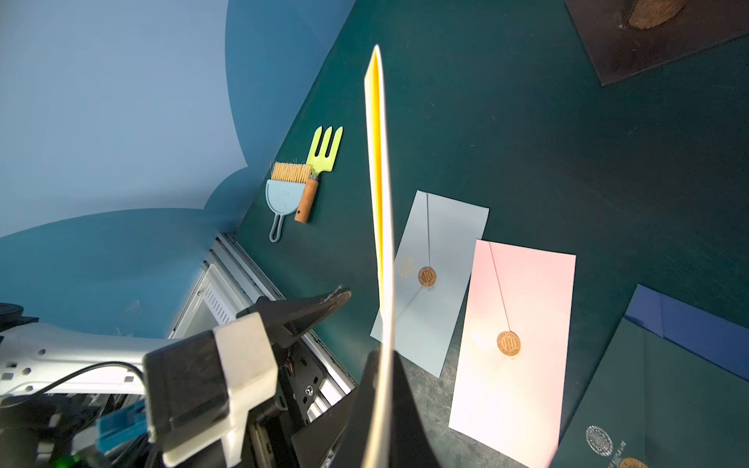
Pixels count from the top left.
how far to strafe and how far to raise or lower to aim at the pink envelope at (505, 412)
Right: 150 millimeters, down: 235 millimeters.
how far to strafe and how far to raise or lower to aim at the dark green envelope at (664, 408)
Right: 273 millimeters, down: 174 millimeters.
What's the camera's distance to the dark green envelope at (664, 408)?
~249 millimeters.
